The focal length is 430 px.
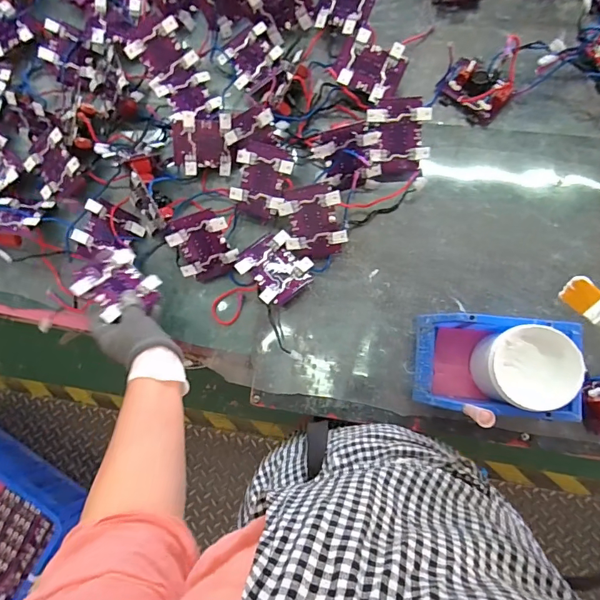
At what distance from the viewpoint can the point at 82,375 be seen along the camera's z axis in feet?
4.75

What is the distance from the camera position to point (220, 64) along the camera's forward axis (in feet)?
2.18

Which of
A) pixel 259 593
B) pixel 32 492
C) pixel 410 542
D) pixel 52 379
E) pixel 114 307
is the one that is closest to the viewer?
pixel 259 593

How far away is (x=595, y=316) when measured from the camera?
28.8 centimetres

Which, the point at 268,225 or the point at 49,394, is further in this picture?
the point at 49,394

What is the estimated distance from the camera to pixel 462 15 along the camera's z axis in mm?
664

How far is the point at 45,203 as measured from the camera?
0.66m

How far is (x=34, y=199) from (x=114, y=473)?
19.18 inches

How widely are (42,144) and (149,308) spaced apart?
12.54 inches

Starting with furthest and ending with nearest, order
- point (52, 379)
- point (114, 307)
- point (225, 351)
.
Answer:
point (52, 379)
point (225, 351)
point (114, 307)

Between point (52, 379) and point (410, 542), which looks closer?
point (410, 542)

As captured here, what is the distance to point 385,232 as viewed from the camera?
2.025 feet

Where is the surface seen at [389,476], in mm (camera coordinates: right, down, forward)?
(68, 134, 323)

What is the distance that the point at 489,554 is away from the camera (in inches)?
10.83

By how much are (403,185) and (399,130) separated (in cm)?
7.5

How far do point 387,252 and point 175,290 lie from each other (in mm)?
322

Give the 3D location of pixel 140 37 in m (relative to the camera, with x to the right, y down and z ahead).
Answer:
(-0.244, -0.400, 0.649)

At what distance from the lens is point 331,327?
605 millimetres

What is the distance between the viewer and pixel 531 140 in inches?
23.96

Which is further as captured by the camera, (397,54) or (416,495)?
(397,54)

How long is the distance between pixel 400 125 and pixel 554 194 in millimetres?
237

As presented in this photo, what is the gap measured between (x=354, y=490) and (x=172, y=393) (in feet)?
0.85

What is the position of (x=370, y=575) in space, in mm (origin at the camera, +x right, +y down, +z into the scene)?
(37, 142, 220)
